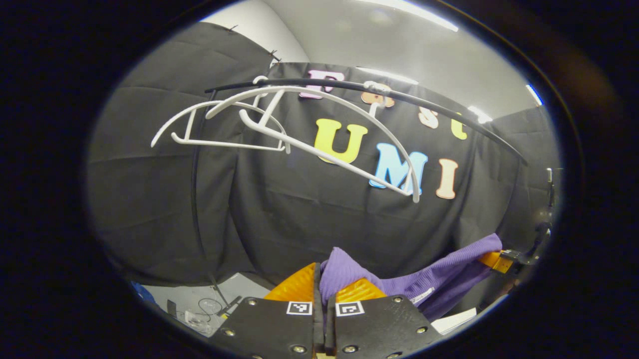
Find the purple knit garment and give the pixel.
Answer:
[424,284]

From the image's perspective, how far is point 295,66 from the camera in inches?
37.61

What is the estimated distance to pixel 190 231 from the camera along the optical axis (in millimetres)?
693

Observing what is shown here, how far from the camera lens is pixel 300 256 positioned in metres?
0.93

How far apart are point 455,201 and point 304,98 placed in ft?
4.00

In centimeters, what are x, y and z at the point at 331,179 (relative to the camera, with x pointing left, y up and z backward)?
(-6.5, 1.6, -84.7)

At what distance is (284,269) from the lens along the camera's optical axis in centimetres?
99.9

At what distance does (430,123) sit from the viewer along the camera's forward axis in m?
0.76

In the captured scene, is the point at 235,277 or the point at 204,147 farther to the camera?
the point at 235,277

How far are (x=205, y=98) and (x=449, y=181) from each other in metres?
1.54

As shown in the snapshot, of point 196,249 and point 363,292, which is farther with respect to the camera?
point 196,249

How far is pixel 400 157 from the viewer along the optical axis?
80.9cm

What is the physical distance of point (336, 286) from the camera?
0.09 m

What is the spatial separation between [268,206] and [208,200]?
15.44 inches

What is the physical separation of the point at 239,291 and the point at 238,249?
17.92 inches

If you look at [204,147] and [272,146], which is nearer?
[204,147]

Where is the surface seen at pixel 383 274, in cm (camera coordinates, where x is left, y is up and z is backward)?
(-42.6, -70.0, -83.9)

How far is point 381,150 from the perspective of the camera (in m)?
0.83
